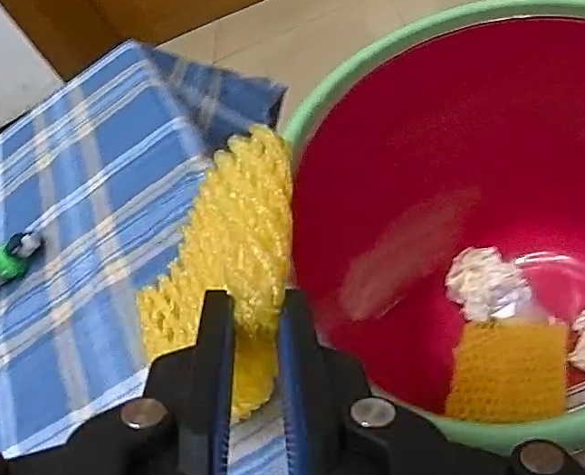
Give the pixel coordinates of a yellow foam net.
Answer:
(236,244)

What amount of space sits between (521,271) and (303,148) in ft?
0.764

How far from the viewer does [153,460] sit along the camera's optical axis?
0.075 m

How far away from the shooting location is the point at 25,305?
0.914ft

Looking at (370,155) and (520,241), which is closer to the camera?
(370,155)

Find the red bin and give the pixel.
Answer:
(521,161)

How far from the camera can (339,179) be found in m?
0.321

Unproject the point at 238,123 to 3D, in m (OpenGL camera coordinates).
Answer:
(-0.049, 0.103, -0.497)

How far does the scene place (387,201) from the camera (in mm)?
369

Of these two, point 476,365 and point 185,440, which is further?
point 476,365

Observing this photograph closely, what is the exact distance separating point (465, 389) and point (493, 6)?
0.247m

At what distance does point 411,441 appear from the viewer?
75 millimetres

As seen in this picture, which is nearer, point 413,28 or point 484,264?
point 413,28

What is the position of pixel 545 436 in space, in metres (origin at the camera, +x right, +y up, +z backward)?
(0.090, -0.072, -0.174)

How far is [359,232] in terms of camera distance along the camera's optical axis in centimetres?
36.1

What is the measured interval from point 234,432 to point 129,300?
0.090 meters

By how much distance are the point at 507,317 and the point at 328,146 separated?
0.191 metres

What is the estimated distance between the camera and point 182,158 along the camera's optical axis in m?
0.298

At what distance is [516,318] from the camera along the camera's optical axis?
0.377 meters
